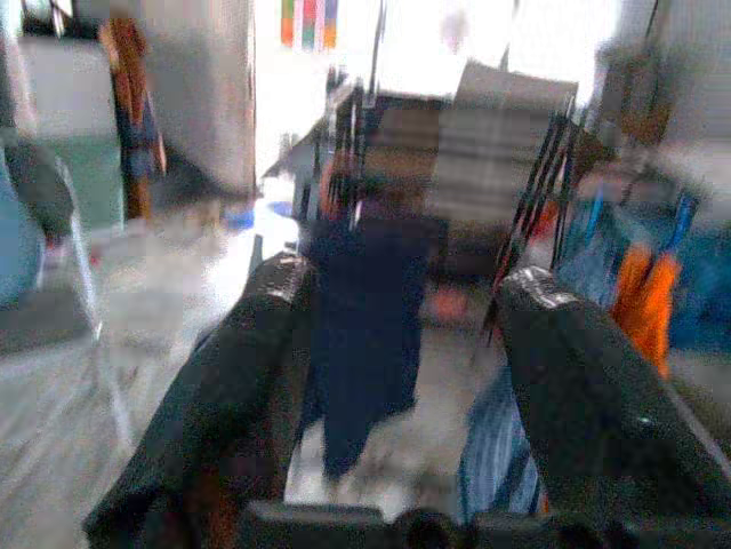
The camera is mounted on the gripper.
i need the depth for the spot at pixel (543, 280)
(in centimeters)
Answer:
Roughly 9.4 centimeters.
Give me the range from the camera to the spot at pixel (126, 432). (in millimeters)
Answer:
Roughly 1029 millimeters.
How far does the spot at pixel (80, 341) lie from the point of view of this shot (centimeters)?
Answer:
Roughly 88.5 centimeters.
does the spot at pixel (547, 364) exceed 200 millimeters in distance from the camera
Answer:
No.
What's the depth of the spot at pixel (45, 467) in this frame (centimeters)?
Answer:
Roughly 104.8 centimeters.
